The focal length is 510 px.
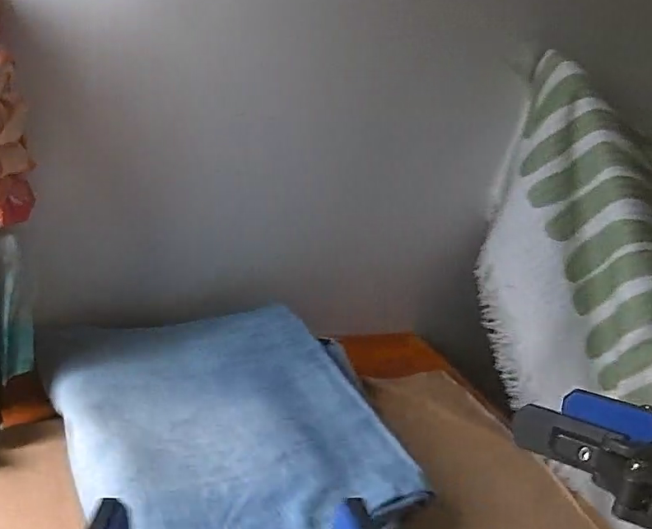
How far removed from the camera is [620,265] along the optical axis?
0.471 metres

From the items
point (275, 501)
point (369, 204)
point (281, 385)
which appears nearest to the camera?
point (275, 501)

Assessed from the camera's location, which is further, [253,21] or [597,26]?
[597,26]

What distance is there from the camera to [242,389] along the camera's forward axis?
1.216 ft

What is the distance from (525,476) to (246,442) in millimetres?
292

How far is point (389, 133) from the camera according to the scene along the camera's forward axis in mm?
487

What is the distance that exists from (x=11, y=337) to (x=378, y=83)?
0.377 meters

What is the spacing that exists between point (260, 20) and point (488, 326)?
1.251 ft

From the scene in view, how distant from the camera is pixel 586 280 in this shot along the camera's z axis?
0.492m

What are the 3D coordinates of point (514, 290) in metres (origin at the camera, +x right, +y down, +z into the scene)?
(0.204, 0.019, 0.522)

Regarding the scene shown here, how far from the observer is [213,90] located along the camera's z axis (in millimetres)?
383

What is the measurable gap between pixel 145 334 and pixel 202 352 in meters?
0.053

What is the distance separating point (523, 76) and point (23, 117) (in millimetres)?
514

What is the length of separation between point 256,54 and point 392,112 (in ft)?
0.489

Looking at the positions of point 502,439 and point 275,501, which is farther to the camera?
point 502,439

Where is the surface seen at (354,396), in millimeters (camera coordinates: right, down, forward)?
(24, 105, 398)

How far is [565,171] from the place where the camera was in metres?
0.508

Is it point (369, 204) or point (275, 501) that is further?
point (369, 204)

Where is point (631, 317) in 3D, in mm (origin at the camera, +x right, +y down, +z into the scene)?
(319, 36, 458)

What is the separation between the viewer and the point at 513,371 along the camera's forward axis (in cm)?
50.8

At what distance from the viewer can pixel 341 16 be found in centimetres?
40.8

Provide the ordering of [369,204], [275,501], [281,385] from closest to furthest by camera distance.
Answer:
[275,501], [281,385], [369,204]

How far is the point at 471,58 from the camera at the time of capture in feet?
1.624
